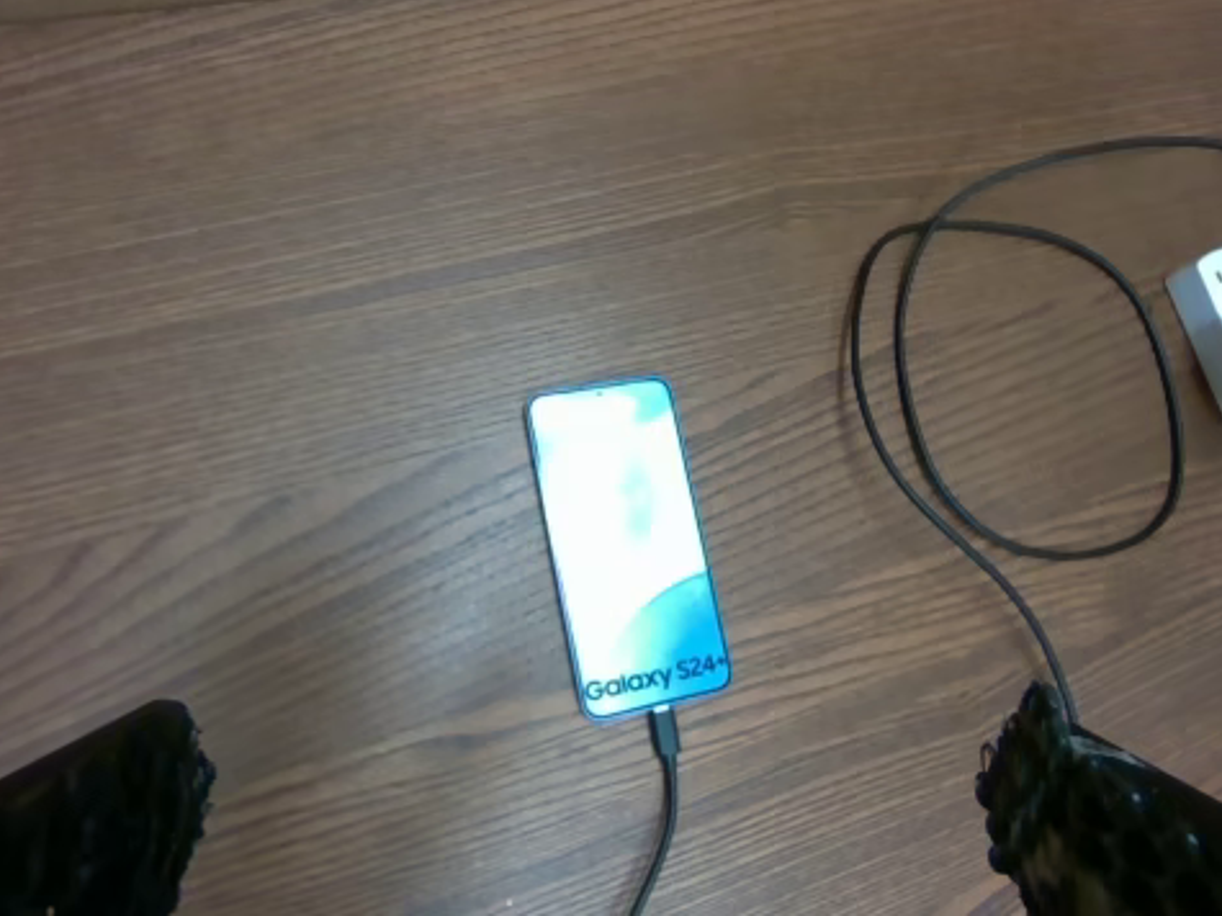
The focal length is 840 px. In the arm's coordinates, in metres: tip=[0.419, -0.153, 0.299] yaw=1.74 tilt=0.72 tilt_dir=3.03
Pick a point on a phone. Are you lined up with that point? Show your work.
Phone: pixel (605, 441)
Where the gripper would land if lowered straight down: (449, 675)
Error right in the image: about 0.069 m
Error up in the image: about 0.112 m
Image right, in the arm's axes = (cos(yaw), sin(yaw)) = (cos(1.74), sin(1.74)) = (-0.168, 0.986)
Image up, in the arm's axes = (-sin(yaw), cos(yaw)) = (-0.986, -0.168)
Move = error right * image right + error up * image up = 0.069 * (-0.168, 0.986) + 0.112 * (-0.986, -0.168) = (-0.122, 0.049) m
Goal = tip + move = (0.419, -0.153) + (-0.122, 0.049) = (0.297, -0.104) m
Distance to move = sqrt((-0.122)^2 + 0.049^2) = 0.131 m
Lined up (within 0.02 m)? 0.131 >= 0.02, so no
